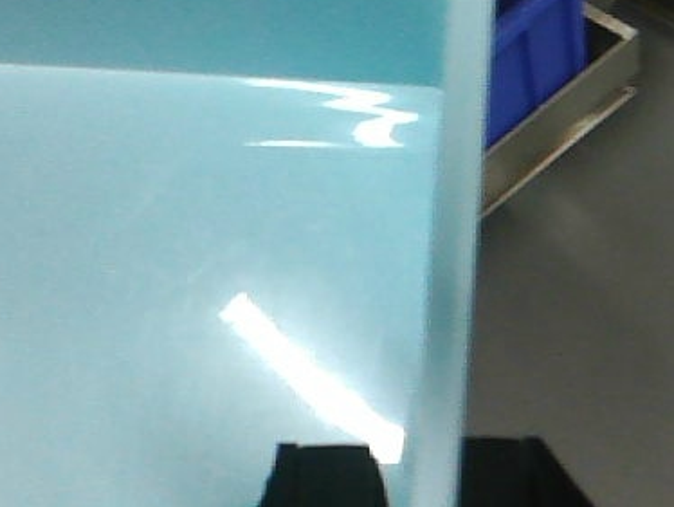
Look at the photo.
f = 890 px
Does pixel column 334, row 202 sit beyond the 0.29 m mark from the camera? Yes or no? No.
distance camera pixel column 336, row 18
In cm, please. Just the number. 20.2
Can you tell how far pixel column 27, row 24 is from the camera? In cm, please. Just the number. 21.8
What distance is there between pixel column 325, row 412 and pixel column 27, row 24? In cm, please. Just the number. 11.6
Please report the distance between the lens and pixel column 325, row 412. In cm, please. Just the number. 18.7
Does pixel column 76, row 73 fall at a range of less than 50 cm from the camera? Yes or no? Yes.
